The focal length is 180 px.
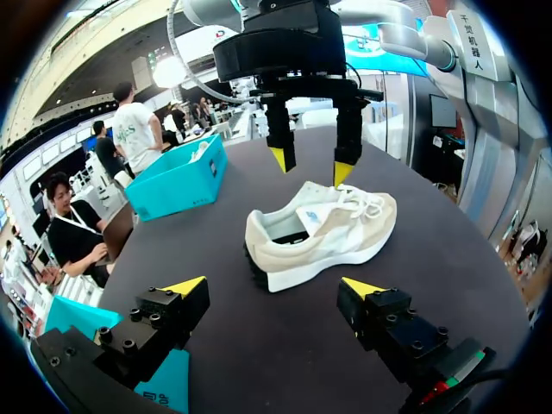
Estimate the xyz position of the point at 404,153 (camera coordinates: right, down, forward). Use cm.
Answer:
(143.5, -63.8, 156.0)

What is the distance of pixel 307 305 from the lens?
0.779ft

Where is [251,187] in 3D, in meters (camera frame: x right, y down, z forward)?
(-0.070, -0.071, 0.551)

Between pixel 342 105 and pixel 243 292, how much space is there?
0.286 metres

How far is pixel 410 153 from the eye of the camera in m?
1.455

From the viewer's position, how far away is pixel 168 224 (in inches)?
18.95

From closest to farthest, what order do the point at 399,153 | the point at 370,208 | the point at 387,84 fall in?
the point at 370,208
the point at 399,153
the point at 387,84

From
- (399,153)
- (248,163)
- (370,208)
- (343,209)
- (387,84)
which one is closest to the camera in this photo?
(343,209)

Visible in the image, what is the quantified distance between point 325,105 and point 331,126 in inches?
41.73

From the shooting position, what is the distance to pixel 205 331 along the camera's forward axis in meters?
0.222

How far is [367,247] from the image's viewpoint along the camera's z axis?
0.258m

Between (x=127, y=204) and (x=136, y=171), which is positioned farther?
(x=136, y=171)

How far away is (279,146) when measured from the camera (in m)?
0.195

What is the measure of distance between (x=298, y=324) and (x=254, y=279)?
0.365 ft

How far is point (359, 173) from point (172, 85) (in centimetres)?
621.5

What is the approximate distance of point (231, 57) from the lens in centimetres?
7.7

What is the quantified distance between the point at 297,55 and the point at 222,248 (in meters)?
0.355

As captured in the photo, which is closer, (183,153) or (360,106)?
(360,106)

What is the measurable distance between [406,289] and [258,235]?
0.244m

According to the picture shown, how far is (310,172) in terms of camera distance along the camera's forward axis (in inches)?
21.89

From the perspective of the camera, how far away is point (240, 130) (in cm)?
284.9

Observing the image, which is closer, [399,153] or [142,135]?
[142,135]

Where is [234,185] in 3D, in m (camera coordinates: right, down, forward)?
(-0.133, -0.086, 0.590)
